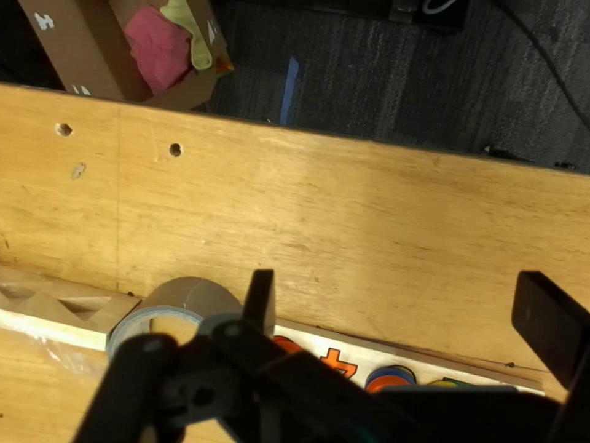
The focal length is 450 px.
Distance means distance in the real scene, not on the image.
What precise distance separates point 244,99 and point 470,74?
1.889ft

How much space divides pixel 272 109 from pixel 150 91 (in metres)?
0.30

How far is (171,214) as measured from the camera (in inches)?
12.96

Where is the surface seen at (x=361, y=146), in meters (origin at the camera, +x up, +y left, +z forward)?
(0.050, -0.044, 0.297)

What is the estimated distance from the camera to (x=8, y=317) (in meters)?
0.30

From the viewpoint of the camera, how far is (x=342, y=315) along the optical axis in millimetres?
333

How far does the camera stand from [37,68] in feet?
3.42

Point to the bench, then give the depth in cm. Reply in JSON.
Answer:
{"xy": [377, 233], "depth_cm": 31.2}

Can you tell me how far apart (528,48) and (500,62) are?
6.8 centimetres

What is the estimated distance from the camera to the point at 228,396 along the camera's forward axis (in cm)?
11.6

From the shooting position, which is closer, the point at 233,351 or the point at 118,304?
the point at 233,351

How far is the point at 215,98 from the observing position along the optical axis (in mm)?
1214

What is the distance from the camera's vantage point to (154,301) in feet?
1.02

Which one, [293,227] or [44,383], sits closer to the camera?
[293,227]

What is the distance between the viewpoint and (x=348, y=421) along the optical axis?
0.253ft

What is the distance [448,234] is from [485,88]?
3.095ft

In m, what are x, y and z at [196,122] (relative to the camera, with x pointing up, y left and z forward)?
(0.067, 0.066, 0.308)
